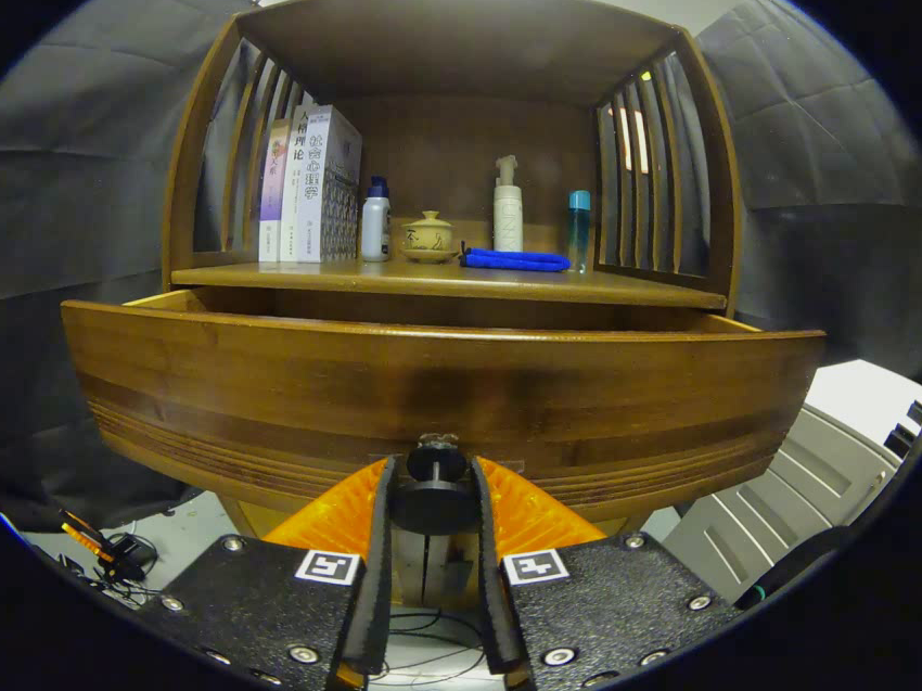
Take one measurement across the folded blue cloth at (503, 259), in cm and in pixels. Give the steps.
Physical size ≈ 14.1 cm
Edge pixels: (462, 257), (571, 264)
Size in pixels = sqrt((571 - 462)^2 + (264 - 257)^2) = 109 px
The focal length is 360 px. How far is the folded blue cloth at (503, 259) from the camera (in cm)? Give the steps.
Distance from the camera = focal length * physical size / size in pixels = 360 * 14.1 / 109 = 46.6 cm
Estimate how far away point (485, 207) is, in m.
0.582
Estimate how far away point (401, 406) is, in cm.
15.1
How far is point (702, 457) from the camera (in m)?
0.153
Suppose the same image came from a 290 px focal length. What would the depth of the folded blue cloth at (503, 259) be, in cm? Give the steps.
Distance from the camera = focal length * physical size / size in pixels = 290 * 14.1 / 109 = 37.5 cm
